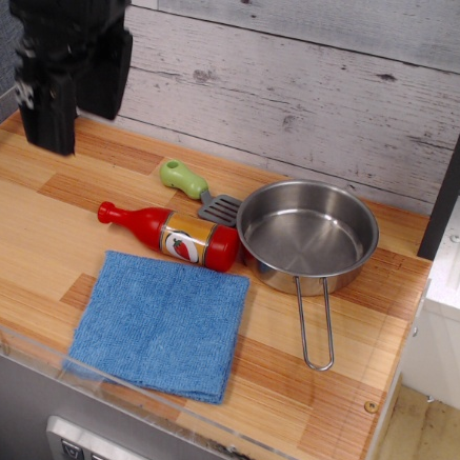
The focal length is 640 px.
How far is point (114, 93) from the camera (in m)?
0.389
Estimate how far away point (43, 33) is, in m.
0.325
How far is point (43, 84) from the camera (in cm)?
32.3
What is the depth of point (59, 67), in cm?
33.7
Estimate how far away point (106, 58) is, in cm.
37.7
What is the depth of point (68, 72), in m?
0.342
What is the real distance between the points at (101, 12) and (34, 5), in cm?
3.5
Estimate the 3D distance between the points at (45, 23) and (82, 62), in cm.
2.9
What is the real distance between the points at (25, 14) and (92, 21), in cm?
3.6
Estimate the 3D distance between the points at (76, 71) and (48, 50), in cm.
3.8
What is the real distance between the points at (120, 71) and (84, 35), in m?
0.051
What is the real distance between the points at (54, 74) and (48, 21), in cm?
3.3
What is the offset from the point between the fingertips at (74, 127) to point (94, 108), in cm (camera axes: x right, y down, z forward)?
1.0, -1.6, 1.9
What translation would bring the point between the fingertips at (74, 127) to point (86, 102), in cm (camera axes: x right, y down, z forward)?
0.5, -2.0, 1.9
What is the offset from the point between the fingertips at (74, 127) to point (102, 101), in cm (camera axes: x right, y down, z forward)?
1.6, -1.9, 1.3
